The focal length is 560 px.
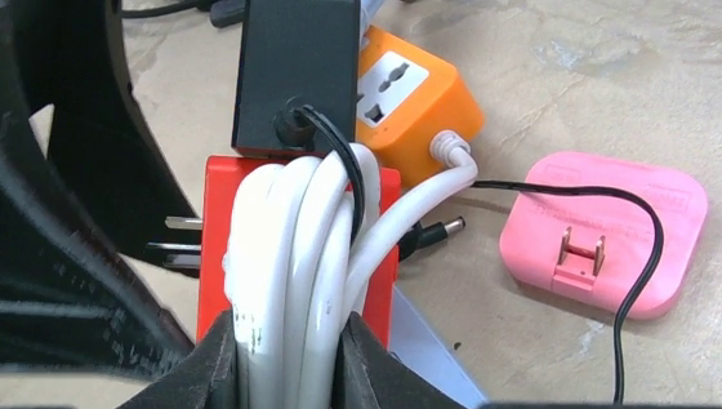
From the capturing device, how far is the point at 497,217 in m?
0.259

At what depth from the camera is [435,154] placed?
0.231 metres

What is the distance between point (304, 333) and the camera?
0.111 metres

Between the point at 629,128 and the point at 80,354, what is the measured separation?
231mm

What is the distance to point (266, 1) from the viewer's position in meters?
0.140

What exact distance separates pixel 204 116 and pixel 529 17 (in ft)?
0.694

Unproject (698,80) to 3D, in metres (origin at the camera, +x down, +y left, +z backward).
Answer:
(-0.051, -0.139, -0.250)

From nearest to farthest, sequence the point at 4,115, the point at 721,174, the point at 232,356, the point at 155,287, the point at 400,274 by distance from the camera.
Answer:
the point at 232,356, the point at 4,115, the point at 721,174, the point at 400,274, the point at 155,287

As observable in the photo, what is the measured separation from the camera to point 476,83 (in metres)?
0.296

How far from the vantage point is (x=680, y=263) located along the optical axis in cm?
20.5

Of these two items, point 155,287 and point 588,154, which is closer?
point 588,154

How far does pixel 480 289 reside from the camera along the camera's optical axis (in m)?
0.247

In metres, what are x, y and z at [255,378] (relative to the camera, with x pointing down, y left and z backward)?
(0.034, 0.021, -0.106)

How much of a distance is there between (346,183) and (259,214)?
0.069ft

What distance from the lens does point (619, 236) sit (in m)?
0.216

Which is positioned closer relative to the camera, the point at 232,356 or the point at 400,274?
the point at 232,356

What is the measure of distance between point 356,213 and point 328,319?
0.027 meters

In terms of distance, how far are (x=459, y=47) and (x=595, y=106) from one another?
0.266ft

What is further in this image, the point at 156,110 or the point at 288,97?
the point at 156,110

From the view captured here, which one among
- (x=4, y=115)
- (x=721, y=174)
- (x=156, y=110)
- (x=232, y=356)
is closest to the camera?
(x=232, y=356)

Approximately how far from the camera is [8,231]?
0.142 m

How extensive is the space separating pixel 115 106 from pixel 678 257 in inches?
7.78

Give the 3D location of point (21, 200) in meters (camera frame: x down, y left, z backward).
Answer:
(-0.001, 0.090, -0.139)
